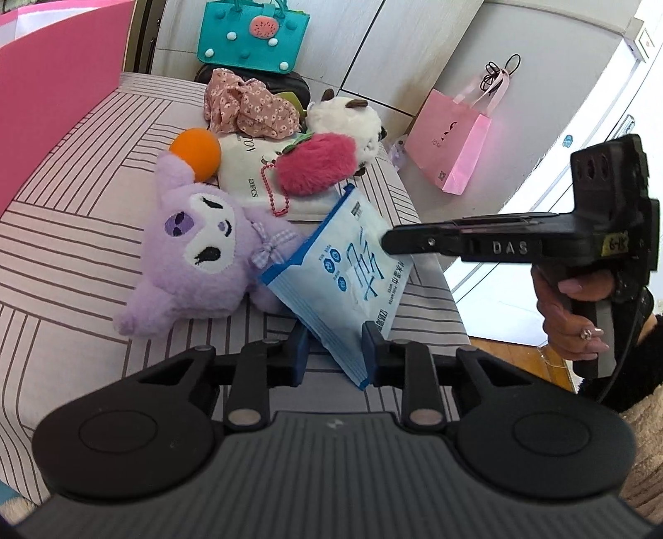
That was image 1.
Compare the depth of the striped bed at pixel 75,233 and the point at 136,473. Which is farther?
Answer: The striped bed at pixel 75,233 lies farther out.
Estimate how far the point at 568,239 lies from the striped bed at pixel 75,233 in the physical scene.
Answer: Looks like 285 millimeters.
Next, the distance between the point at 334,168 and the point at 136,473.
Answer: The distance is about 198 millimeters.
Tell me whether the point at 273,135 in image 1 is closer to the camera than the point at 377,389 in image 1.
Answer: nope
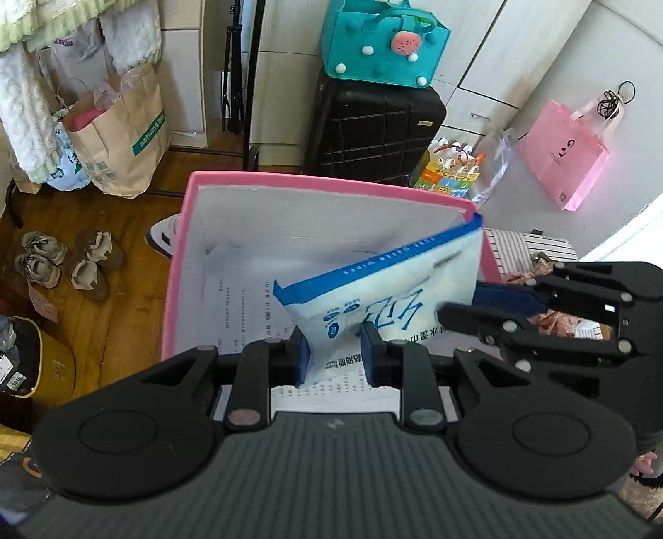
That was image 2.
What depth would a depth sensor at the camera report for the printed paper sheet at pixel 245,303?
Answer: Its depth is about 248 millimeters.
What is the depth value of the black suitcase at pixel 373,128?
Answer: About 784 millimeters from the camera.
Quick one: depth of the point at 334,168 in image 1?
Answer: The depth is 205 millimeters.
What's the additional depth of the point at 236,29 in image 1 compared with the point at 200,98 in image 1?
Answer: Depth difference is 348 millimeters.
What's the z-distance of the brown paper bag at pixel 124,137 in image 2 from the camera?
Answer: It's about 652 millimeters away.
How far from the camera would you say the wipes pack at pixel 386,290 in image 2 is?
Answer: That's 145 millimeters.
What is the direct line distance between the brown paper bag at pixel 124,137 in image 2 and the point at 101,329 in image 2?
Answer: Straight line: 579 millimeters.
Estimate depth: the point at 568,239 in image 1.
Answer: Estimated at 130 millimeters.
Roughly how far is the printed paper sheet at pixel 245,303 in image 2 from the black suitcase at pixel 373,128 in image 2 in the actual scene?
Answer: It's about 682 millimeters.
